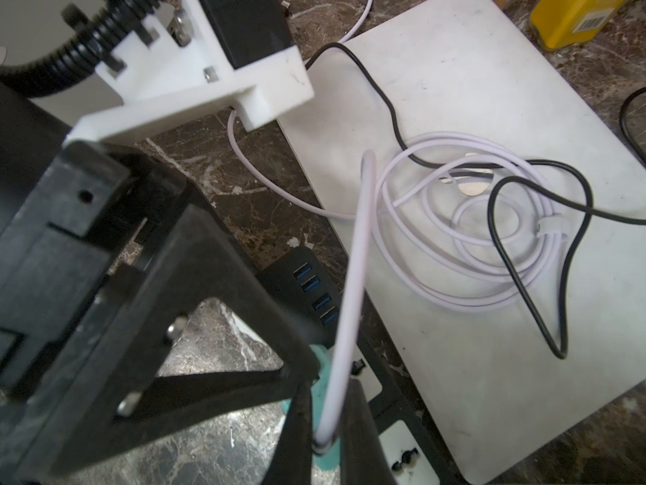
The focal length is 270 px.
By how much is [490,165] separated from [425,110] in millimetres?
63

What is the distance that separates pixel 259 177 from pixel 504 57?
0.219 m

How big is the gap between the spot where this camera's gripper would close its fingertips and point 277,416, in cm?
10.8

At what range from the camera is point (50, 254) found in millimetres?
68

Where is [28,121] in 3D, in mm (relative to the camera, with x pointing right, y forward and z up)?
(-93, 87, 36)

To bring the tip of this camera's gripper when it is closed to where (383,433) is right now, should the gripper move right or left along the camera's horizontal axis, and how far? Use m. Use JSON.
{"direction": "right", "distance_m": 0.031}

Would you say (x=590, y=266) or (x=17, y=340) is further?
(x=590, y=266)

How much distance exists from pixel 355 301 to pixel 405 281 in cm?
10.9

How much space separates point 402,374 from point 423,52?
0.779 feet

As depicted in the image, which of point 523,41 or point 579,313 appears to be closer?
point 579,313

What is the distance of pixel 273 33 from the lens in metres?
0.107

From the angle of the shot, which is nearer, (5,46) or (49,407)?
(49,407)

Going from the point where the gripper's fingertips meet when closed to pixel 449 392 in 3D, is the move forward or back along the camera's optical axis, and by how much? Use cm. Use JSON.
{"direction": "forward", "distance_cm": 7.0}

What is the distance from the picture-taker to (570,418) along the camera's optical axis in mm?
157

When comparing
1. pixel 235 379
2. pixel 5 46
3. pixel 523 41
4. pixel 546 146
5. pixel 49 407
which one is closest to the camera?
pixel 49 407

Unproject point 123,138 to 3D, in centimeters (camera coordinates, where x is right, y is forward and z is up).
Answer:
(-6.7, 9.2, 3.3)

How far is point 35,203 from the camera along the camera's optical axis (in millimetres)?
65

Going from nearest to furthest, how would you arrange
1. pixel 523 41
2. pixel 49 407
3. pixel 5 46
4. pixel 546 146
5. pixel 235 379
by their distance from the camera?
pixel 49 407 → pixel 235 379 → pixel 546 146 → pixel 523 41 → pixel 5 46

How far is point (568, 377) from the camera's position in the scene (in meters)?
0.162

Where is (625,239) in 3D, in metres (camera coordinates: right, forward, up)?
(0.203, 0.178, 0.002)

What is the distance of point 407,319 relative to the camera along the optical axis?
177 millimetres

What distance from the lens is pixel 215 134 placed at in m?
0.238

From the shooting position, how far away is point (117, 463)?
0.603ft

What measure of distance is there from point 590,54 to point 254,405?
1.157 ft

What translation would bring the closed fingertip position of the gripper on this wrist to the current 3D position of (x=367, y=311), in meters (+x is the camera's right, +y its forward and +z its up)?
(0.030, 0.098, 0.005)

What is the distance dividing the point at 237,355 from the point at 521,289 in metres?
0.185

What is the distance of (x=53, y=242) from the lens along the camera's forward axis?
0.068 metres
